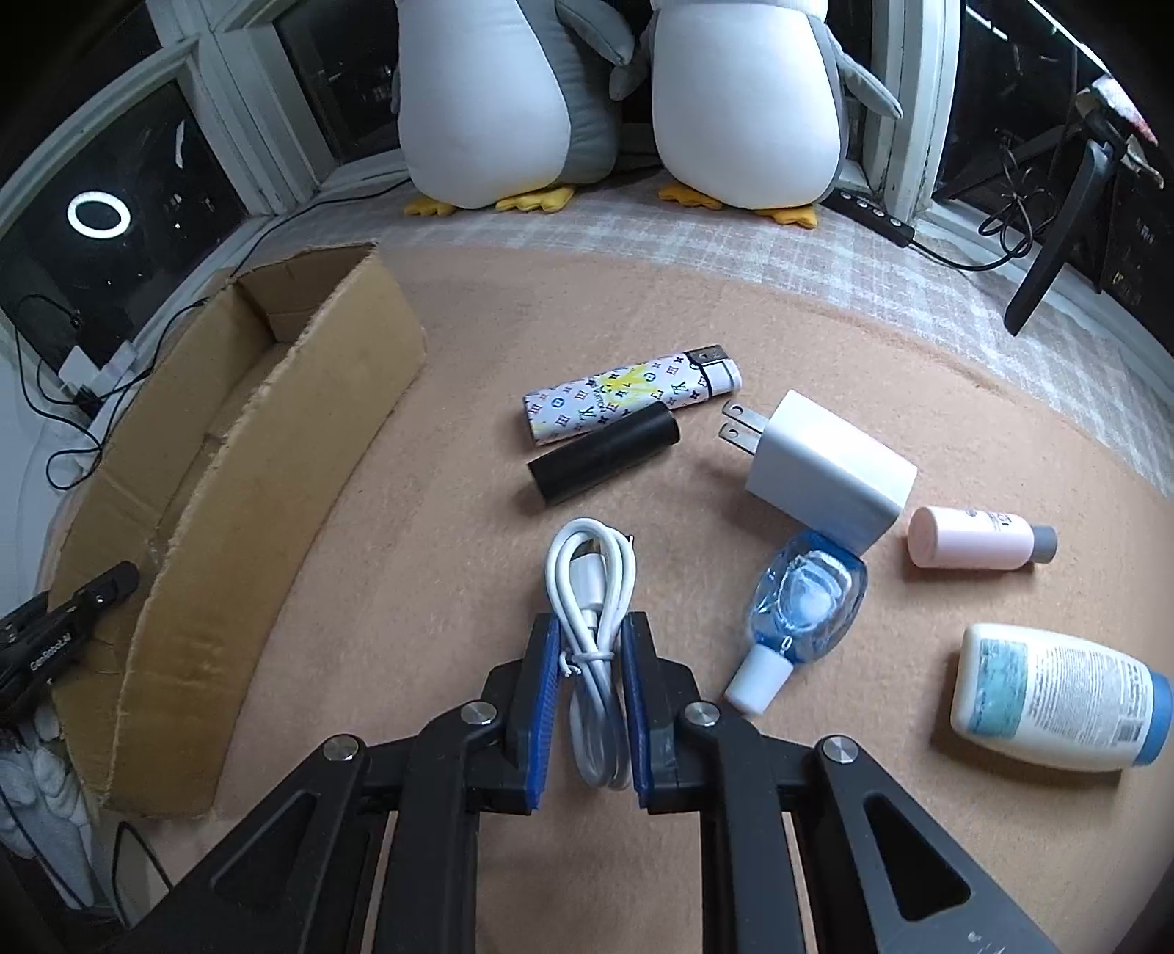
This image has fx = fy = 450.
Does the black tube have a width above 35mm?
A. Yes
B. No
B
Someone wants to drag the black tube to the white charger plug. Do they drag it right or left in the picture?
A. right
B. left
A
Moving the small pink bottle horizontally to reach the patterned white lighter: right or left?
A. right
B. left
B
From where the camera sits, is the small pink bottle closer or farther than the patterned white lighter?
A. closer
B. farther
A
